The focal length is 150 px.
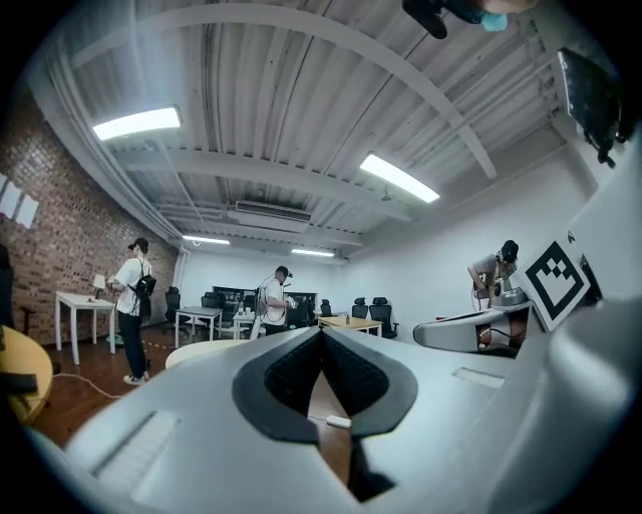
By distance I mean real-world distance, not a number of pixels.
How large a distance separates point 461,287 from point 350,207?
101.46 inches

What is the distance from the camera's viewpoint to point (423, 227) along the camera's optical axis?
2.761 m

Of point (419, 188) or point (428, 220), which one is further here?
point (428, 220)

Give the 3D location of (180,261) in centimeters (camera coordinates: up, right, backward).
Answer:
(-19.3, -446.6, -377.3)

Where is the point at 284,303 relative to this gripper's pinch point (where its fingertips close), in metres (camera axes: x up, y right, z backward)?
(-0.603, -0.510, -1.866)

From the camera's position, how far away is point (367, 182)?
231.6 cm

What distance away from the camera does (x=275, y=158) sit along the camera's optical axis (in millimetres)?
1853

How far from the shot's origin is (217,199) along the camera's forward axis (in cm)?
262.5

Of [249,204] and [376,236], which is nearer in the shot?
[249,204]

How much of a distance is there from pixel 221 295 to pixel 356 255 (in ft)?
15.102

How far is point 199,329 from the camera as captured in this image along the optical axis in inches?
131.15

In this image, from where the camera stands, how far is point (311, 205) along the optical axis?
3.021 meters

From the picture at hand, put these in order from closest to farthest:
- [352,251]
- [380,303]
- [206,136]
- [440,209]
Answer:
1. [206,136]
2. [440,209]
3. [380,303]
4. [352,251]

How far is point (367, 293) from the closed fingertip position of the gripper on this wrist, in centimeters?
439.2

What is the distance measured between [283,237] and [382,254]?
9.711 feet

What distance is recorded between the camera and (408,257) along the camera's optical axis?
10.064 feet

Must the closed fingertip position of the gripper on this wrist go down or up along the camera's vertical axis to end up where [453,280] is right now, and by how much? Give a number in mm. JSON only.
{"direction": "down", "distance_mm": 382}

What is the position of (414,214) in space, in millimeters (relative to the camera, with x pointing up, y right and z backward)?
(860, 1950, -2823)

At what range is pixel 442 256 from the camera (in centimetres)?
235.6

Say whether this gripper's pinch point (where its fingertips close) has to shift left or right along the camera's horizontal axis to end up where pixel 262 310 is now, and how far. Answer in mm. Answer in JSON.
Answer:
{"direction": "left", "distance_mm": 837}

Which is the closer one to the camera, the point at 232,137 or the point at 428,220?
the point at 232,137

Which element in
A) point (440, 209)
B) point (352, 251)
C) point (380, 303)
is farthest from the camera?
point (352, 251)

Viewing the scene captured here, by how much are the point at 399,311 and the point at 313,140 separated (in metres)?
3.603

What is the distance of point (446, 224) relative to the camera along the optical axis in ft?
7.546

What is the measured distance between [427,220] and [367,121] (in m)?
2.256

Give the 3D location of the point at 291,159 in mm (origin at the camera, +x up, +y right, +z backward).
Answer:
(1350, -419, -1896)

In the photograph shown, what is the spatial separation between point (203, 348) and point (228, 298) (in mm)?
4094
